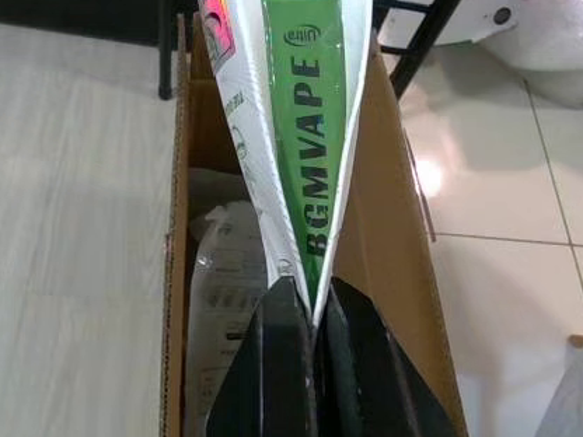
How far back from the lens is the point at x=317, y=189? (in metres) The depth is 0.112 metres.
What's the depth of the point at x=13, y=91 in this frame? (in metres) The point at x=13, y=91 sits about 0.919 metres away.
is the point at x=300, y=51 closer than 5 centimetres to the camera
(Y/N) N
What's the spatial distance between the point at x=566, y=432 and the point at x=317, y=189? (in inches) Best guess: 26.3 inches.
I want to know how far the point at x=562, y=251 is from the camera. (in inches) About 38.3 inches.
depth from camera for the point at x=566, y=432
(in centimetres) The depth is 65.3 centimetres.
